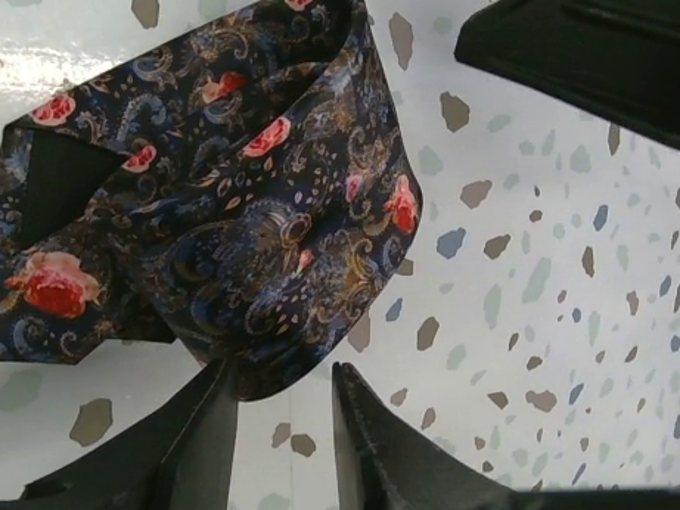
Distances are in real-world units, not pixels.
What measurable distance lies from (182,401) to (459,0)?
206 millimetres

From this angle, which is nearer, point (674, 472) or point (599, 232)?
point (599, 232)

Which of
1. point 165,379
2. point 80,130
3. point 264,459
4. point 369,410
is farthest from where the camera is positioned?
point 264,459

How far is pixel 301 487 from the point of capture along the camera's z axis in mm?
229

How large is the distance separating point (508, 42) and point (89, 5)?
0.400 ft

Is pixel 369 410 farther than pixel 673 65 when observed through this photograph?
No

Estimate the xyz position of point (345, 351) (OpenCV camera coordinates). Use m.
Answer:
(0.002, 0.039, 0.233)

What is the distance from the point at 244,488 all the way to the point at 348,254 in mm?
109

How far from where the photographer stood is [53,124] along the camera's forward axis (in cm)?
15.3

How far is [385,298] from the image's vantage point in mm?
242

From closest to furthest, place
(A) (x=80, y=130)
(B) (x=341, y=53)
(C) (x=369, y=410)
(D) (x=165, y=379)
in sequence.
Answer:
(C) (x=369, y=410)
(B) (x=341, y=53)
(A) (x=80, y=130)
(D) (x=165, y=379)

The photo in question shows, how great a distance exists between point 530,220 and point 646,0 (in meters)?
0.150

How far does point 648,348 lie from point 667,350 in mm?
28

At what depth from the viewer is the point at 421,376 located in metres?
0.262

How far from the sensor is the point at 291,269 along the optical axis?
0.144 metres

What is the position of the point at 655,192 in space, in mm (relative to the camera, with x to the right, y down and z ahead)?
(195, -38, 364)

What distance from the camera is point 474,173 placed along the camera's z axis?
26.4 cm

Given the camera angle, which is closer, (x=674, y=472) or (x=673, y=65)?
(x=673, y=65)

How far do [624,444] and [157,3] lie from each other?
0.387 m

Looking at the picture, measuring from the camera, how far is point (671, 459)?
43.9 centimetres

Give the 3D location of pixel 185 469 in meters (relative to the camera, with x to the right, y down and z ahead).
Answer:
(-0.024, 0.034, 0.088)

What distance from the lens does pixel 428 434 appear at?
27.1cm

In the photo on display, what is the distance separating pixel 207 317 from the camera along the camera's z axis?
138 mm
